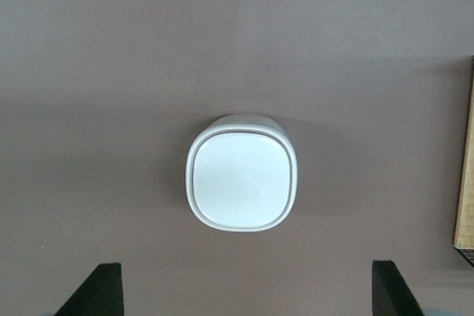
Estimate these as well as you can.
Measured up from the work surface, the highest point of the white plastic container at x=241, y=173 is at 135 millimeters.
